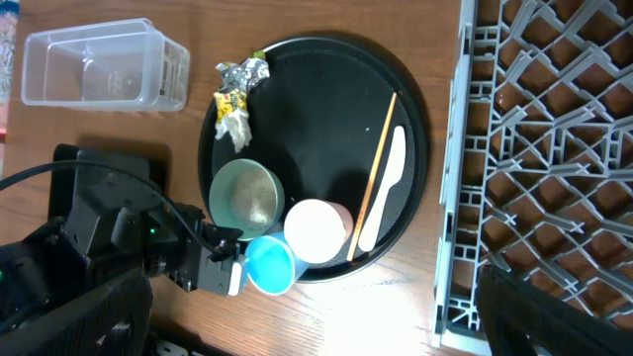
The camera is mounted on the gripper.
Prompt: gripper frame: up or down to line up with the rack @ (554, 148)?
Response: Down

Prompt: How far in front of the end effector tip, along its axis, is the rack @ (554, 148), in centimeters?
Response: About 27.2cm

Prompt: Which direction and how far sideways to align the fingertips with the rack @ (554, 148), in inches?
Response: Right 10.7in

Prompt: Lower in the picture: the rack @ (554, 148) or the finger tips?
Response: The finger tips

